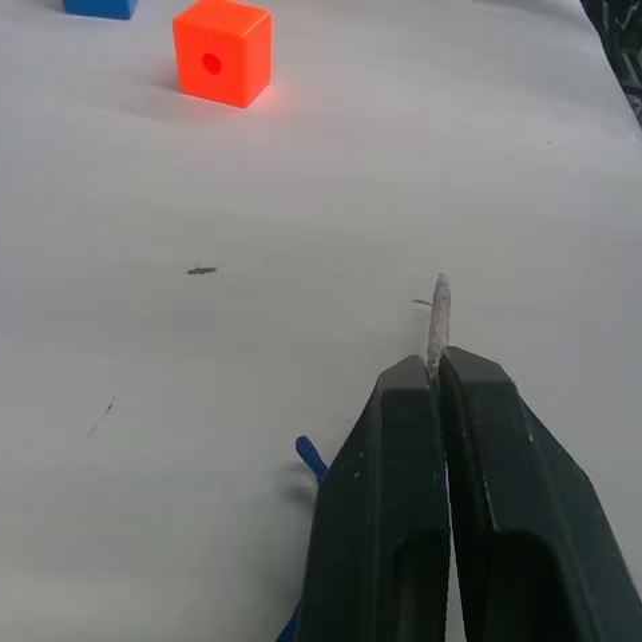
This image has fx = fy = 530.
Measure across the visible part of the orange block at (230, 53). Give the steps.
Physical size ≈ 3.7 cm
Endpoints: (177, 53), (270, 53)
Size in the image = 270 - 177 = 93 px
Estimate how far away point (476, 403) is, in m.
0.074
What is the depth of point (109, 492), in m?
0.100
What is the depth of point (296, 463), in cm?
11.0
